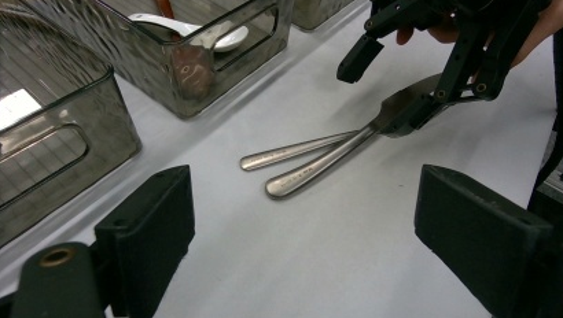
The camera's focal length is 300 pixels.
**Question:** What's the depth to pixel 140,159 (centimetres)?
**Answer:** approximately 22.7 centimeters

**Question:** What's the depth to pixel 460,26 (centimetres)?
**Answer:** approximately 18.6 centimeters

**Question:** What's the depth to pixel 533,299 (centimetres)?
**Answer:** approximately 6.4 centimeters

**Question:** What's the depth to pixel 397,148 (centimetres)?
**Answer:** approximately 26.3 centimeters

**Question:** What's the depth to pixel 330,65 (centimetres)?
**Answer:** approximately 31.5 centimeters

